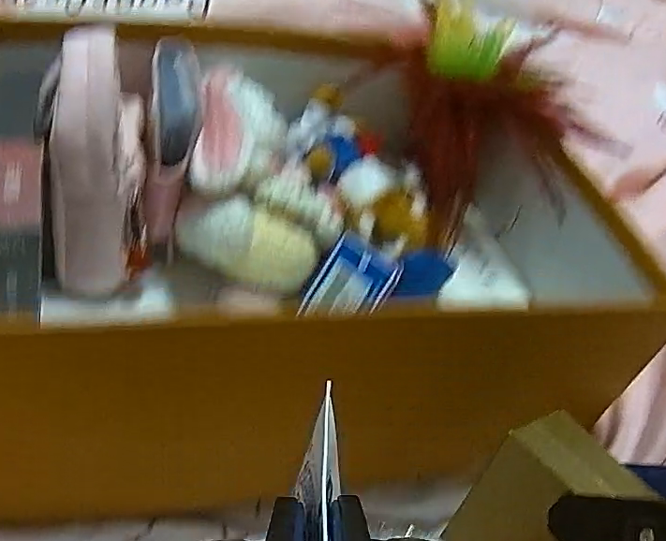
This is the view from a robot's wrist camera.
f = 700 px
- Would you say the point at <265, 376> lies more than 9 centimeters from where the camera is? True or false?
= true
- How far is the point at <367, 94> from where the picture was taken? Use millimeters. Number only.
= 383
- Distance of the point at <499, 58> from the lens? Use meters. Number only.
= 0.377
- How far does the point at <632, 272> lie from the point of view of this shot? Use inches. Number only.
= 12.0
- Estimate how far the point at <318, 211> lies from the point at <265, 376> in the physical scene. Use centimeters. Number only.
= 12.2
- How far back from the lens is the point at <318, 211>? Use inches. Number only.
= 12.7
